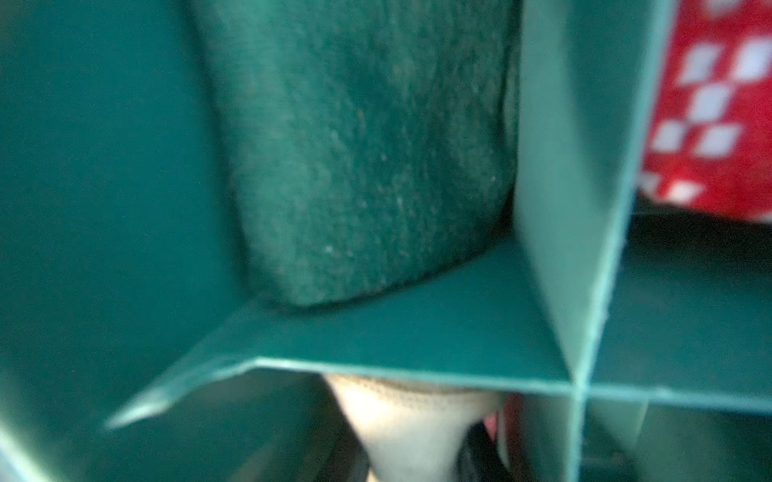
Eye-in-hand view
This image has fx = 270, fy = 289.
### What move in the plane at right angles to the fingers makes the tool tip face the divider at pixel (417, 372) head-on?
0.2 cm right, 5.6 cm up.

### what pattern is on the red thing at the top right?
white checks

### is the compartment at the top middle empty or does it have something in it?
it has something in it

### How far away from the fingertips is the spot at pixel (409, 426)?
4.1 cm.

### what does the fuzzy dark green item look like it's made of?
it looks like it's made of soft, fuzzy fabric.

